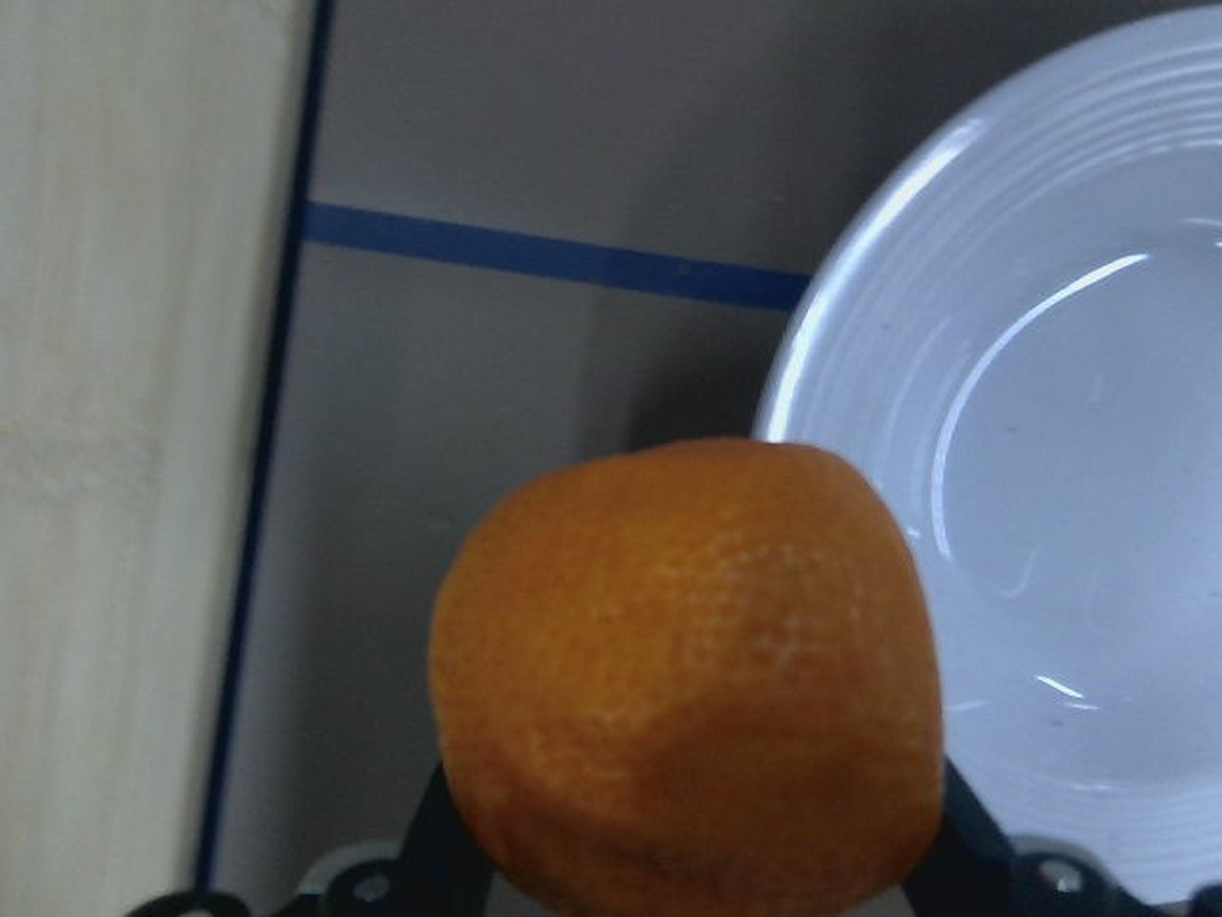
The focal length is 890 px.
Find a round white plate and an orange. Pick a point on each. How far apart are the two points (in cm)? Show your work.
Round white plate: pixel (1003, 344), depth ≈ 22.3 cm
Orange: pixel (684, 669), depth ≈ 12.0 cm
Difference across the image ≈ 10.6 cm
Depth difference = 22.3 - 12.0 = 10.3 cm
Distance = sqrt(difference across the image^2 + depth difference^2) = sqrt(10.6^2 + 10.3^2) = 14.8 cm
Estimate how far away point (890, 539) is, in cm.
14.2
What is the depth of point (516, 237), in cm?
21.9
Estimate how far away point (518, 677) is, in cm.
12.4
